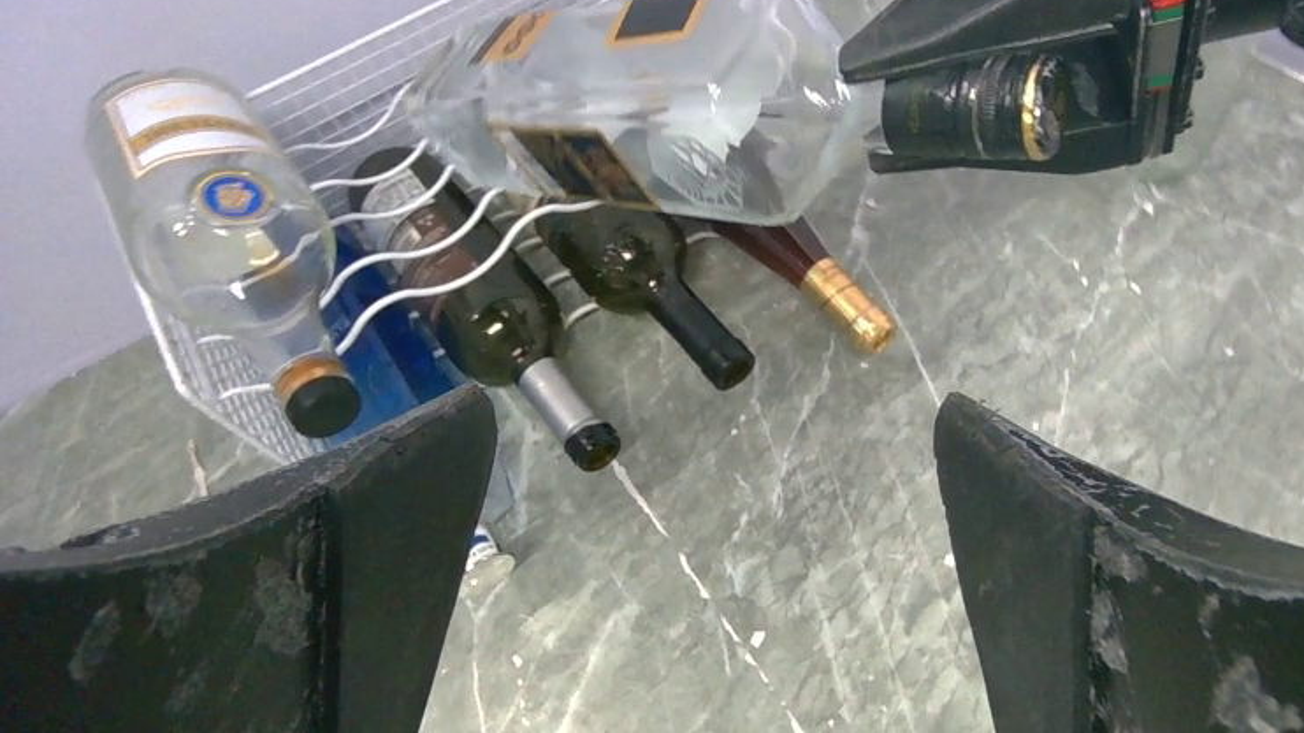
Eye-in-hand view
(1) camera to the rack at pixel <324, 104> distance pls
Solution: 50.1 centimetres
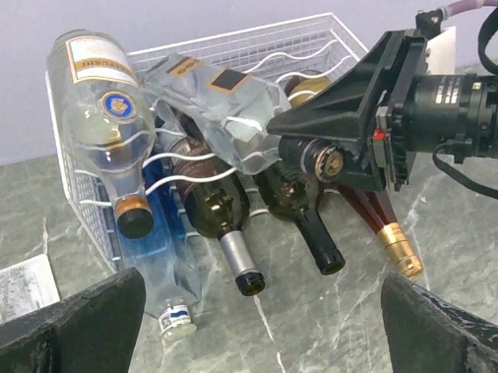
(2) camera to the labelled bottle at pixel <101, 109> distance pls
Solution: 38.0 centimetres
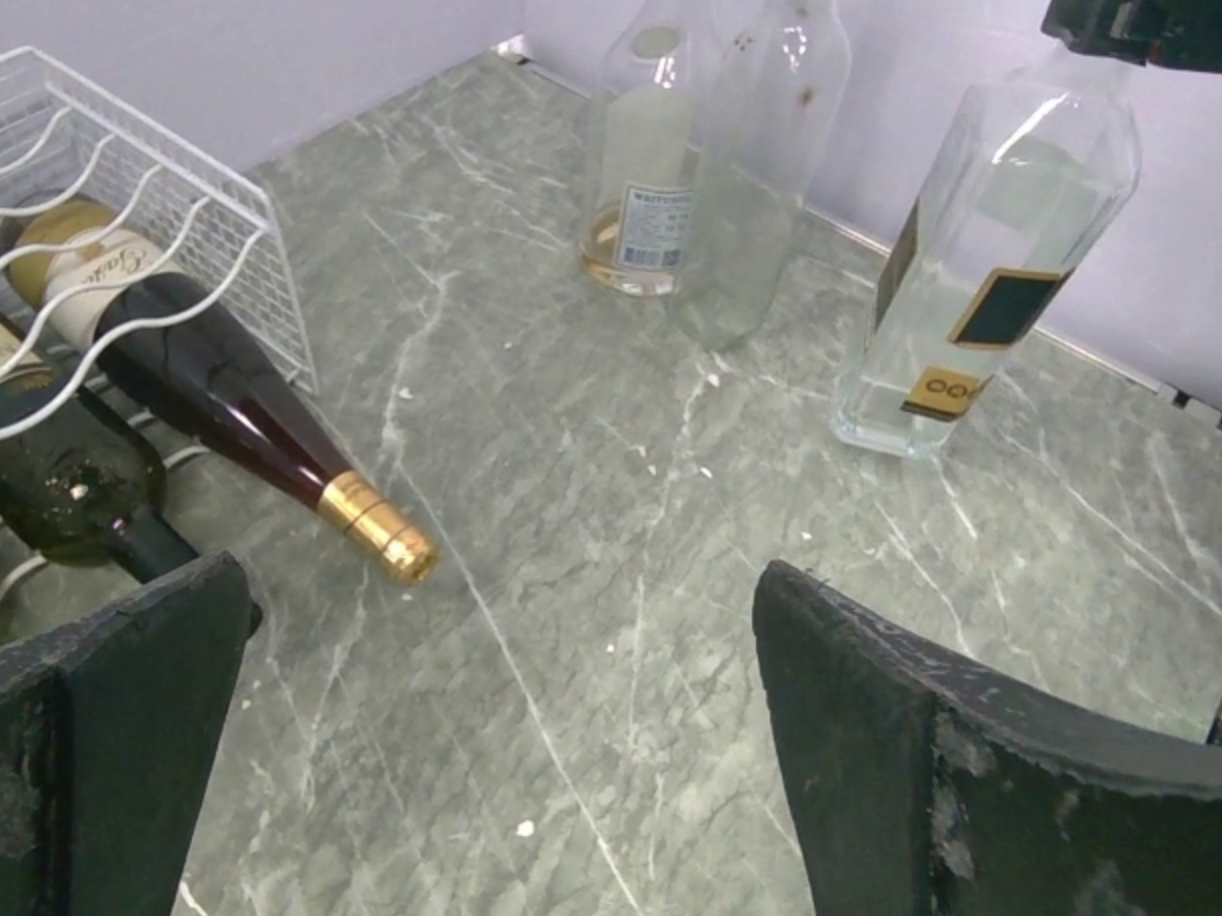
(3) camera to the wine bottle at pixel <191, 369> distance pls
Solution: 45.8 centimetres
